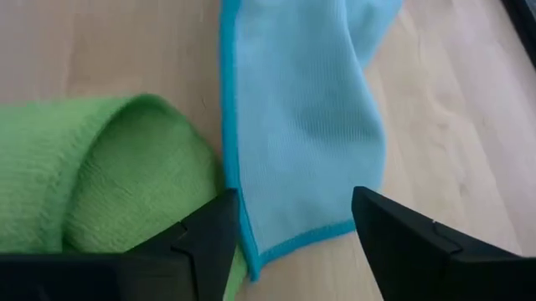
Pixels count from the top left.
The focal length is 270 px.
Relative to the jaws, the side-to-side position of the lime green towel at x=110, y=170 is seven centimetres left.
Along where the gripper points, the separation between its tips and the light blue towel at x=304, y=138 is four centimetres.
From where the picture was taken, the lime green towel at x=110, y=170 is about ten centimetres away.
